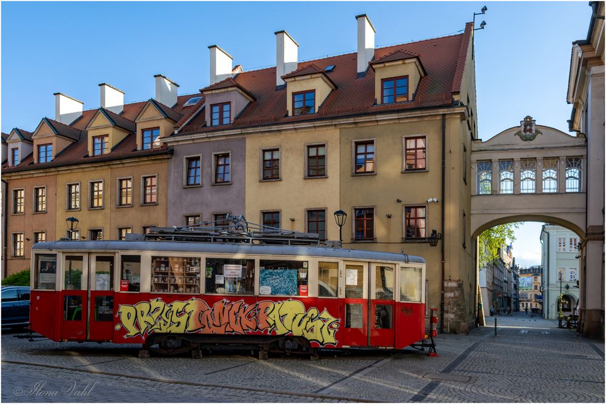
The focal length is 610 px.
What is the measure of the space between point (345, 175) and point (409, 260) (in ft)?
40.4

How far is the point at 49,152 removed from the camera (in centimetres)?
3612

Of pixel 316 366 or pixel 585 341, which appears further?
pixel 585 341

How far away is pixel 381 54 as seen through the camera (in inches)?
1243

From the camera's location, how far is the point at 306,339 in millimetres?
14641

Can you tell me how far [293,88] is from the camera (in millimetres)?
29516

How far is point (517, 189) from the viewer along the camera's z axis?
2834 centimetres

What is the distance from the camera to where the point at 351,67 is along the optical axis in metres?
32.0

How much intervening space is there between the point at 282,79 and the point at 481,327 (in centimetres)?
1668

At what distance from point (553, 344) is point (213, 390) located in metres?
15.2

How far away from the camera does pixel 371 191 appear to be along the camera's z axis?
27.0m

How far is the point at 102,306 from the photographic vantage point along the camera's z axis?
48.3 feet

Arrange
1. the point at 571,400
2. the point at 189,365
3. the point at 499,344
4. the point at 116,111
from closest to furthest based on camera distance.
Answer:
the point at 571,400 → the point at 189,365 → the point at 499,344 → the point at 116,111

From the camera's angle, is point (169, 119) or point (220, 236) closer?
point (220, 236)

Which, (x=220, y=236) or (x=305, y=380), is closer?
(x=305, y=380)

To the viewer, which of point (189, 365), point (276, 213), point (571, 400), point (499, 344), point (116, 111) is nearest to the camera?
point (571, 400)

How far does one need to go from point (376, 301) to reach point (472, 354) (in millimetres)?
4035

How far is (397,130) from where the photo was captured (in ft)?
87.7

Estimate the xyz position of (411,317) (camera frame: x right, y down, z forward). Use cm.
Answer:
(271, 289, 1531)

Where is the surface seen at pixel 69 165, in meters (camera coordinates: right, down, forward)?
(-12.89, -2.05, 33.81)

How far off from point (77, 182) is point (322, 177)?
581 inches

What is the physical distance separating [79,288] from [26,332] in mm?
8198

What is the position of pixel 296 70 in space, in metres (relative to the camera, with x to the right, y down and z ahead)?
(-0.32, -6.62, 30.78)
